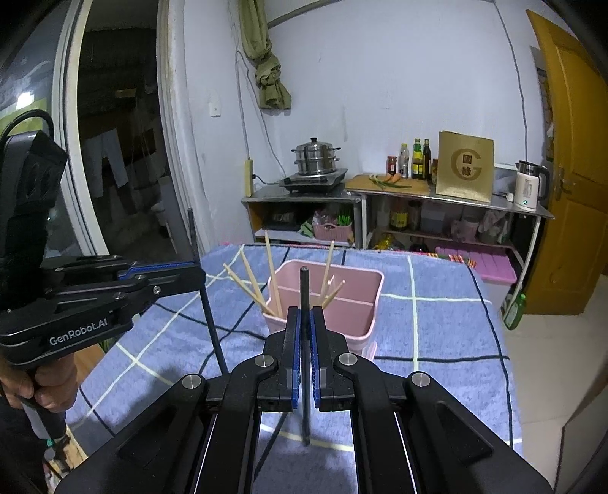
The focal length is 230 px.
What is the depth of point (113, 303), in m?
0.08
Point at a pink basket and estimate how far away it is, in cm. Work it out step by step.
Pixel: (328, 232)
Edges: (314, 232), (352, 232)
Apparent size = 352 - 314 = 38 px
True size ≈ 22.2 cm
Distance from the camera = focal length * true size / apparent size = 230 * 22.2 / 38 = 134.4 cm
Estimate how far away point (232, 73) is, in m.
1.08
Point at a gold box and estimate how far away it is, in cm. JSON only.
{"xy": [465, 167], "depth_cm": 83.0}
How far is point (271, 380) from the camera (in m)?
0.07
